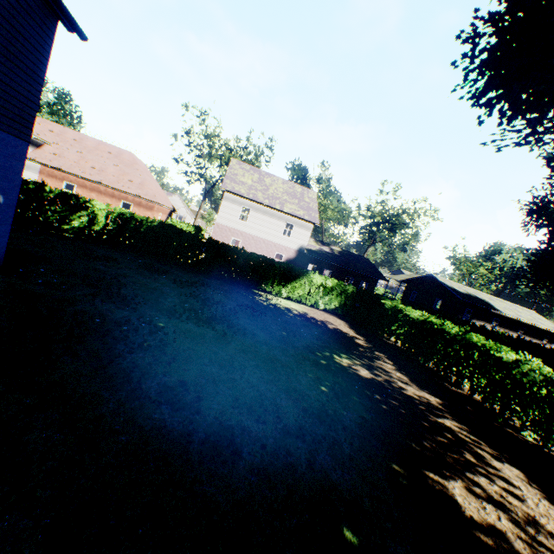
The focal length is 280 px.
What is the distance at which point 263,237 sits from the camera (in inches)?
1184

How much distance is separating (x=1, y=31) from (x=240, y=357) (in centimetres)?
883

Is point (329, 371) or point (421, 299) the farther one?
point (421, 299)

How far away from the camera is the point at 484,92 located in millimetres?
6785

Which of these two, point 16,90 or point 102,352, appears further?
point 16,90

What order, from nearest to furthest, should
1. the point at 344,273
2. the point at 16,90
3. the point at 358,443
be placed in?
the point at 358,443
the point at 16,90
the point at 344,273

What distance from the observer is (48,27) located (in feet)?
22.9

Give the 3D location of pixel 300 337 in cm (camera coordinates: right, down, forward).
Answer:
(93, 235, 1083)

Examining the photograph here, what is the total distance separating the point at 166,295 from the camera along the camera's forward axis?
1032 cm

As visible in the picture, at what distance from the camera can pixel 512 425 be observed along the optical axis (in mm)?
8984

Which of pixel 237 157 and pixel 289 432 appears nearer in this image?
pixel 289 432

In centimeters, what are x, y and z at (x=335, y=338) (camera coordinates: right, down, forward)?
(264, 276, 1252)

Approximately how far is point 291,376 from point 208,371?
221 cm

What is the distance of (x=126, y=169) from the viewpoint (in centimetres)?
2859

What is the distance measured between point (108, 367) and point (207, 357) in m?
2.15

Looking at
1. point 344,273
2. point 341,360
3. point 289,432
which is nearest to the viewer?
point 289,432

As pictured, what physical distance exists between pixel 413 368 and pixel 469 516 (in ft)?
26.5

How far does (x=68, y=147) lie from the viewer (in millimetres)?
27359

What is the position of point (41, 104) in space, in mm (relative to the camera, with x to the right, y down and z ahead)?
(-28714, -21099, 33844)

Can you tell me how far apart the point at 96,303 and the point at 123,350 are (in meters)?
2.73

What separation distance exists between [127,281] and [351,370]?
28.3 feet

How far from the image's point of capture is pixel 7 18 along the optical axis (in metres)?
5.87

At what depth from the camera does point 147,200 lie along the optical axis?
26797 mm
